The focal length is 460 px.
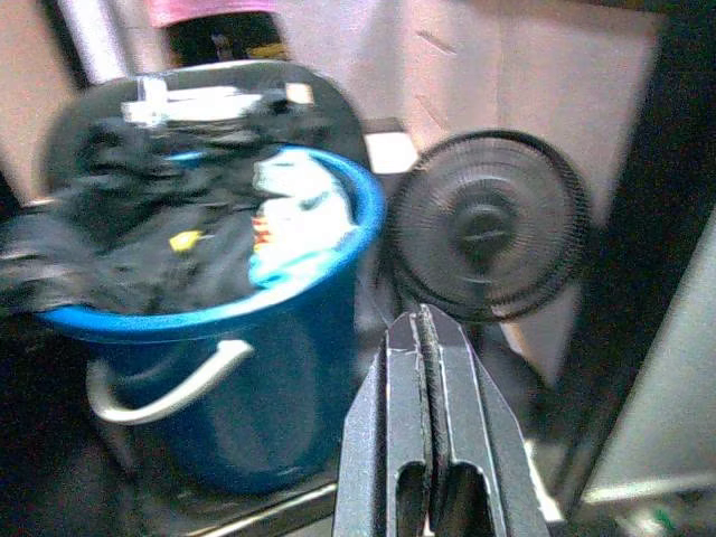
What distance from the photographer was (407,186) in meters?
0.71

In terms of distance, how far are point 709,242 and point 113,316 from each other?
55.2 cm

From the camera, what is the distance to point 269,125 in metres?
0.49

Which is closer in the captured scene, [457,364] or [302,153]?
[457,364]

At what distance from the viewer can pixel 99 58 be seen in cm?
101.4

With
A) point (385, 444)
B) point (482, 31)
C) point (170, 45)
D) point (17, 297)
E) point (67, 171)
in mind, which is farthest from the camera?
point (170, 45)

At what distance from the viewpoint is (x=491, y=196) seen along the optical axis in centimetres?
69.8

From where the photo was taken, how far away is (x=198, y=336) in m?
0.29

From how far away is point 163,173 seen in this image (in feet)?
1.53

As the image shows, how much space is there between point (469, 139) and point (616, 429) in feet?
1.55

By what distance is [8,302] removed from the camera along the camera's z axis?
30.3 centimetres

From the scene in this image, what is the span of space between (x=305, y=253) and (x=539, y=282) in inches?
18.03

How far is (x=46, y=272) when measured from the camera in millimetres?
308

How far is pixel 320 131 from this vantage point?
20.95 inches

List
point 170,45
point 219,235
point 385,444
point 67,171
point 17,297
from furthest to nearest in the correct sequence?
point 170,45
point 67,171
point 219,235
point 17,297
point 385,444

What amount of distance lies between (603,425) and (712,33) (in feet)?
1.67

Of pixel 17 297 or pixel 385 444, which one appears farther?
pixel 17 297

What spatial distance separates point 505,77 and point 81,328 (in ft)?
2.92

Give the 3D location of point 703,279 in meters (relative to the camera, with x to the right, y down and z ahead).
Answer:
(0.368, 0.010, 0.475)

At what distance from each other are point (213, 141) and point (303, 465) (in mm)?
362

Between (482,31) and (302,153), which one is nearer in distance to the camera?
(302,153)

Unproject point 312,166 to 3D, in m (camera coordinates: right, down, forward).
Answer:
(-0.050, -0.111, 0.481)

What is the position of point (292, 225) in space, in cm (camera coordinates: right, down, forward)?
(-6.6, -4.4, 45.1)
